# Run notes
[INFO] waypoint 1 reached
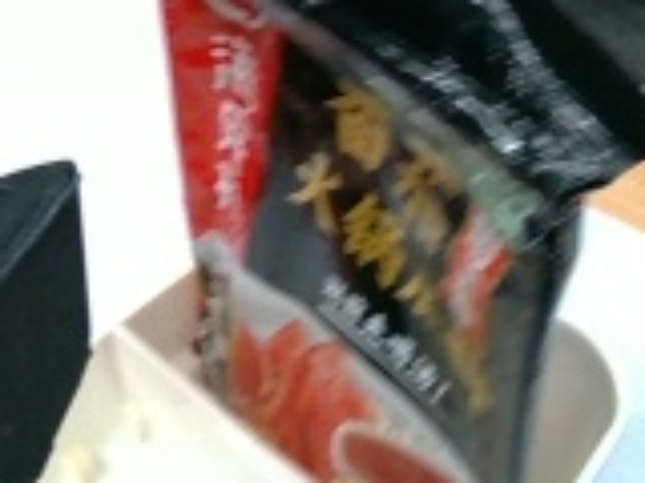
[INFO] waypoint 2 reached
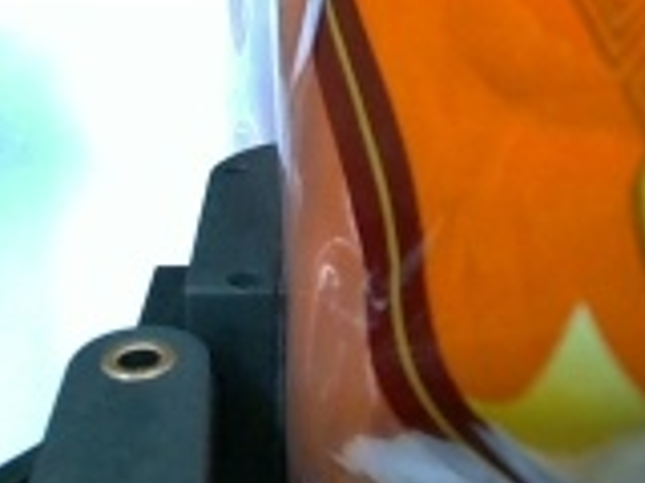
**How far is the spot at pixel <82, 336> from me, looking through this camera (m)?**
0.315m.

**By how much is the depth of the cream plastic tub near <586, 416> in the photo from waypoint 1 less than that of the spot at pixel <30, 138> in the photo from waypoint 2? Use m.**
0.134m.

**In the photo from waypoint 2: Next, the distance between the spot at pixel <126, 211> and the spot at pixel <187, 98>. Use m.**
0.067m.

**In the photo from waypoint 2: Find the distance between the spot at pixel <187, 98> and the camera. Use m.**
0.388m.

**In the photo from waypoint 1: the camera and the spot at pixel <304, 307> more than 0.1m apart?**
Yep.

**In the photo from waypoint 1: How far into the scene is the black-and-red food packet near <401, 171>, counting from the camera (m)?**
0.174m.

